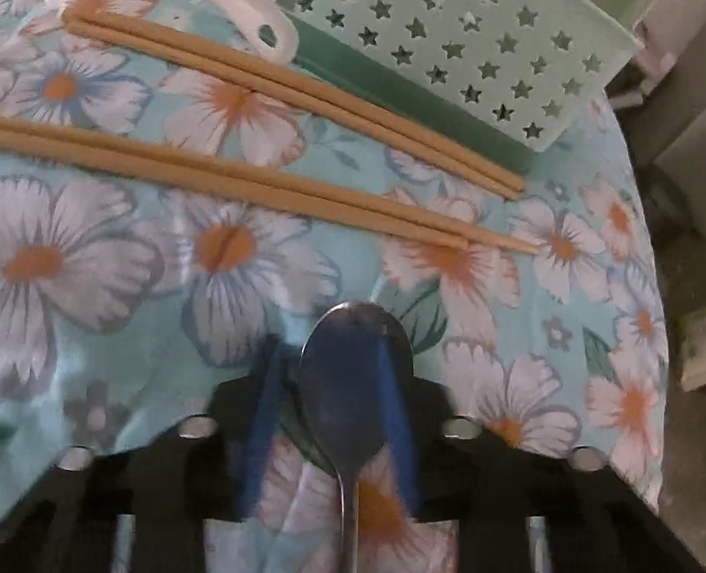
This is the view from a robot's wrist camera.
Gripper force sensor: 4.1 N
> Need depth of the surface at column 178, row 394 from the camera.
~11.4 centimetres
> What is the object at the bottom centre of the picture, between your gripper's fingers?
It is a metal spoon.
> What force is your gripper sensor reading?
My gripper force sensor reads 4.1 N.
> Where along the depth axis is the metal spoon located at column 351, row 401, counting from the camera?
~11.2 centimetres
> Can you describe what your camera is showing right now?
My gripper is over a metal spoon on a blue floral cloth, with wooden chopsticks and a pale green basket with star-shaped holes nearby.
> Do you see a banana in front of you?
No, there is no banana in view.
